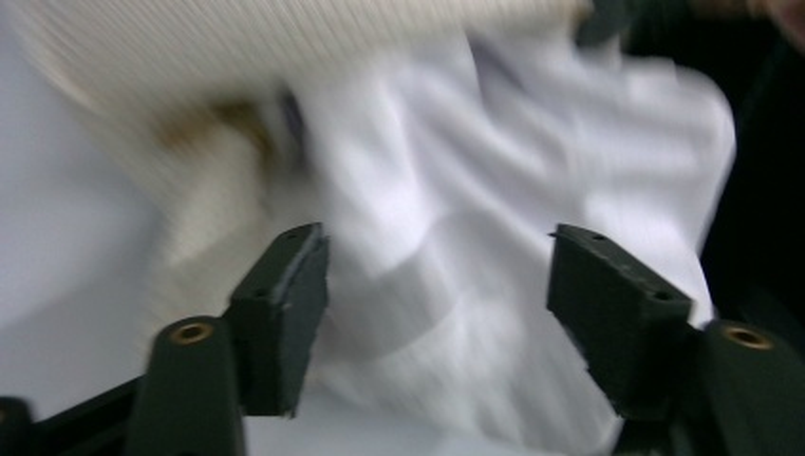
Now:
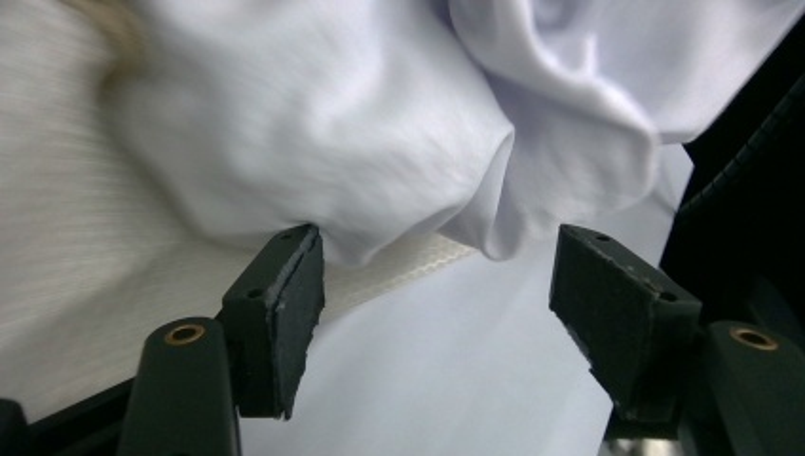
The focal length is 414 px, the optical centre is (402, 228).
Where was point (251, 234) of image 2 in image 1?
hidden
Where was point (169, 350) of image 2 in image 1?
on the gripper
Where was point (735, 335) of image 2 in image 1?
on the gripper
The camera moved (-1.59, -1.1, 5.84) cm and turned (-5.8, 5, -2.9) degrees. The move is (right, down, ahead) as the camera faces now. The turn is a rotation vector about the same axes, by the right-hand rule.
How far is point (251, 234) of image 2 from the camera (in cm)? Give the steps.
Match in image 1: hidden, so can't triangulate
Depth by eye ~ 10.1 cm
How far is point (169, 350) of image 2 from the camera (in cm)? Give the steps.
Match in image 1: it moves with the camera, so can't triangulate
Depth by eye ~ 5.8 cm
